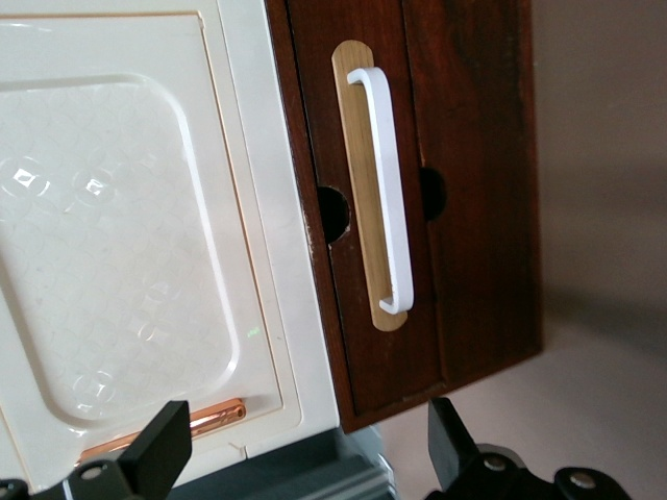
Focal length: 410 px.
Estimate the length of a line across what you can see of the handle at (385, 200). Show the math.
Real size ~ 16.0 cm
Edge pixels: (366, 68), (401, 311)
Apparent size = sqrt((401 - 366)**2 + (311 - 68)**2) = 246 px
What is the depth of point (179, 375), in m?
0.269
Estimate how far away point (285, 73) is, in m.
0.253
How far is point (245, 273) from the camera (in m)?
0.270
